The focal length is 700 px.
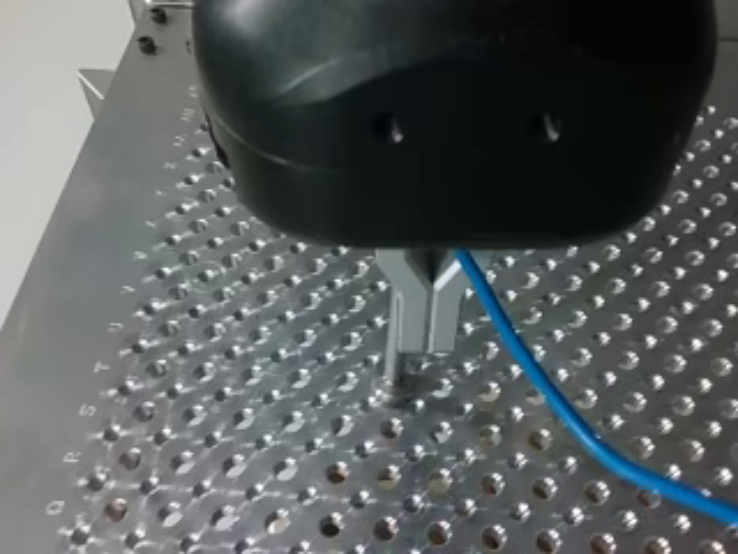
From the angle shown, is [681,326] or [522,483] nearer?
[522,483]

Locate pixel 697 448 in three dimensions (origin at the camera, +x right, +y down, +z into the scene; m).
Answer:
(0.132, 0.069, 0.279)

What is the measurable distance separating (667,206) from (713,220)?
2.3 cm

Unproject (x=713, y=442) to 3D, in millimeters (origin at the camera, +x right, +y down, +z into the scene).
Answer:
(139, 67, 281)

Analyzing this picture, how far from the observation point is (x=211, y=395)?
0.951 feet

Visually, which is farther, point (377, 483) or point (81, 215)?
point (81, 215)

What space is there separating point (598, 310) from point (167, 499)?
20.1cm

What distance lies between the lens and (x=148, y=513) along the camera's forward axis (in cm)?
26.1

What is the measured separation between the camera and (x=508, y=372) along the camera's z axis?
29.9cm

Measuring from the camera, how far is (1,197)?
377 mm

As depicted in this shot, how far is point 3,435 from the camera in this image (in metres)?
0.278

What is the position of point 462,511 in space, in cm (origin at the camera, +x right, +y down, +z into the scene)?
(3.6, 8.9, 26.5)

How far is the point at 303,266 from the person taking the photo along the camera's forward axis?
0.330 m

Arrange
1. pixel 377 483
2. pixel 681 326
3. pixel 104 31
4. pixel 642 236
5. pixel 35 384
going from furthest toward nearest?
pixel 104 31 → pixel 642 236 → pixel 681 326 → pixel 35 384 → pixel 377 483

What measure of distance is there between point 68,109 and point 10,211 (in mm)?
88

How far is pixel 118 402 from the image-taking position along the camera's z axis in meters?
0.287

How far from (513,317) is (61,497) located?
0.199 meters

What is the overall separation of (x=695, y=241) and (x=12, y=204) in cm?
34.9

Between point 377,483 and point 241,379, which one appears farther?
point 241,379

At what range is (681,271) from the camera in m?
0.333

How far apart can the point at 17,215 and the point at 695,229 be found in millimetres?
344

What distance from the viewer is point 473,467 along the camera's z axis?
10.75 inches

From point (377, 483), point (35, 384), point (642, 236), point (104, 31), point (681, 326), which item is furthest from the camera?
point (104, 31)
